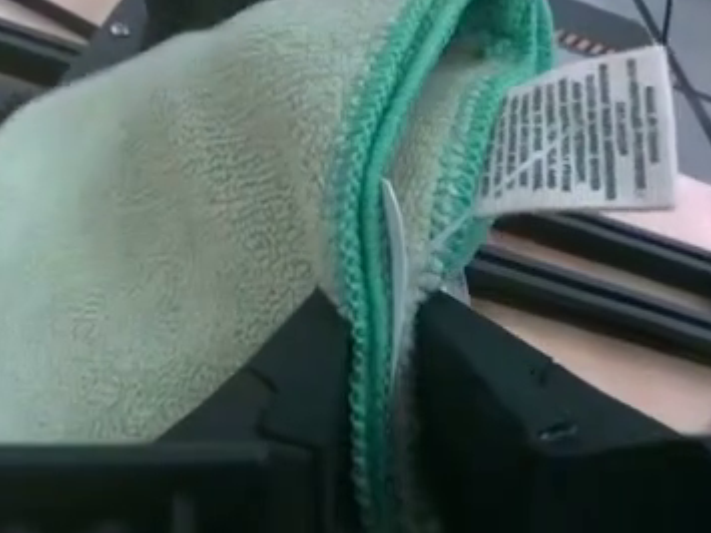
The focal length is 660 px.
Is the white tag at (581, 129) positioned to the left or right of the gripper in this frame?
Right.

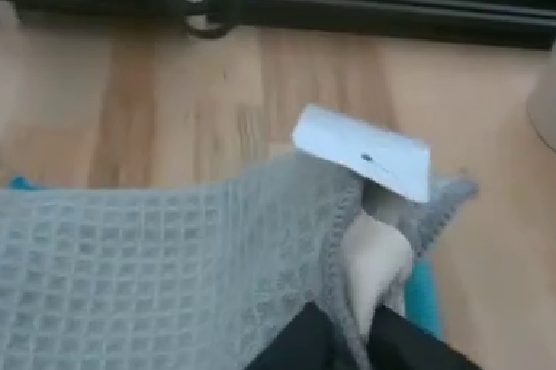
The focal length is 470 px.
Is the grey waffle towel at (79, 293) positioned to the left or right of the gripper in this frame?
Left.

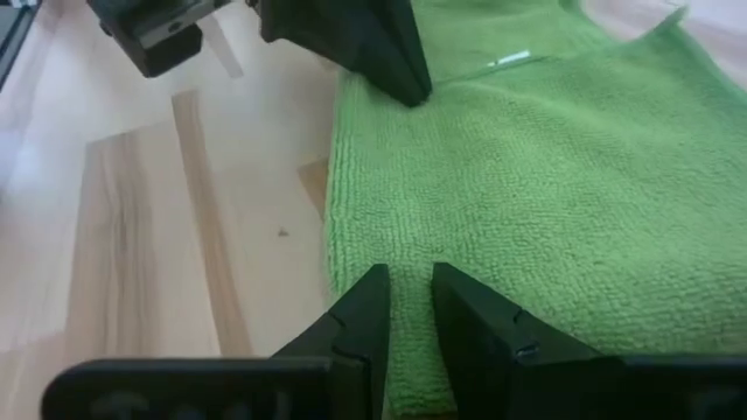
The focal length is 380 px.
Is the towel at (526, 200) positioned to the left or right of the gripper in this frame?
Right.

